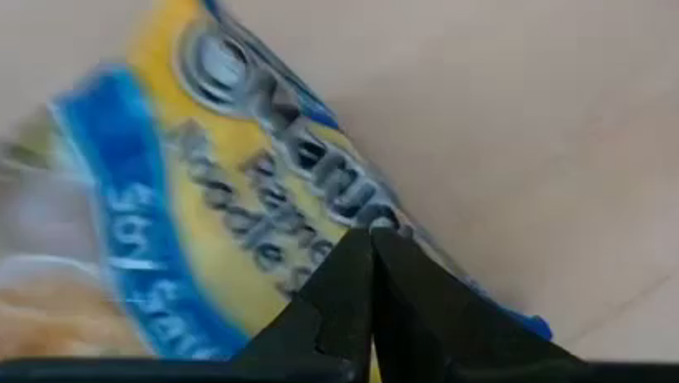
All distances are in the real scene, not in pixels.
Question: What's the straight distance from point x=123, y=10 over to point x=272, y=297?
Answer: approx. 93 millimeters

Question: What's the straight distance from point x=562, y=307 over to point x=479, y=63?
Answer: approx. 76 millimeters

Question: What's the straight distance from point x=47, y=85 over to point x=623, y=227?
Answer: approx. 175 millimeters

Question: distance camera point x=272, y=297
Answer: approx. 132 millimeters

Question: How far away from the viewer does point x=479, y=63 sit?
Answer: approx. 156 millimeters

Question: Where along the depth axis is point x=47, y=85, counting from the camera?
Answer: approx. 151 millimeters

